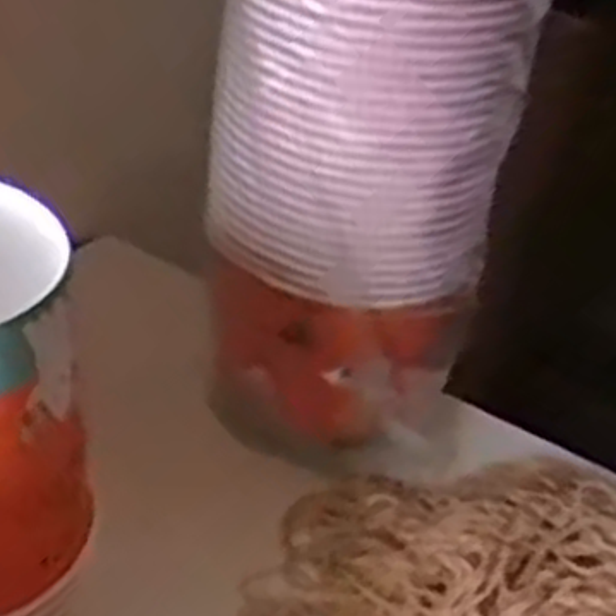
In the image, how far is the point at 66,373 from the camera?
453mm

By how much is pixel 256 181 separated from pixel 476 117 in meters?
0.127

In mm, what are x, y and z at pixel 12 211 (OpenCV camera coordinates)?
(-119, -39, 475)

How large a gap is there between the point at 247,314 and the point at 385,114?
144mm

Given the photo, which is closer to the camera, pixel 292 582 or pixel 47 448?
pixel 47 448

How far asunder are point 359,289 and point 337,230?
0.053m

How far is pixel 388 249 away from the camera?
699 mm

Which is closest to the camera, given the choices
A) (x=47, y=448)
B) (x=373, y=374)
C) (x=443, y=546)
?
(x=47, y=448)

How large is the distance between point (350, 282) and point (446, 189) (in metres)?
0.076

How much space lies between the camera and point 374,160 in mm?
669

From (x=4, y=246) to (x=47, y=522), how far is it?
0.362ft

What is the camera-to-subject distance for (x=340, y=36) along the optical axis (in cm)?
62.2

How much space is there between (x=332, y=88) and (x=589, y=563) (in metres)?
0.286

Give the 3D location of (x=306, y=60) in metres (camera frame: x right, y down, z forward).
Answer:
(-0.002, -0.129, 0.634)

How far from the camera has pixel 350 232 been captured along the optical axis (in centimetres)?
68.1

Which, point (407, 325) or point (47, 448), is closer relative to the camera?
point (47, 448)

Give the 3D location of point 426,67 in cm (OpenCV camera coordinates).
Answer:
(6.1, -12.7, 64.9)

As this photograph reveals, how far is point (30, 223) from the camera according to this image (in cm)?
46.9

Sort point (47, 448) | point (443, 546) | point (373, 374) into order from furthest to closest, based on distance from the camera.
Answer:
point (373, 374)
point (443, 546)
point (47, 448)

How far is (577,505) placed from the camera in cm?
68.7

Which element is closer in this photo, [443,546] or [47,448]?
[47,448]

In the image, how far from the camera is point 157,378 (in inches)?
33.28

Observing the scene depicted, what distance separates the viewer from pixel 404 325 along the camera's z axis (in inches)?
29.52
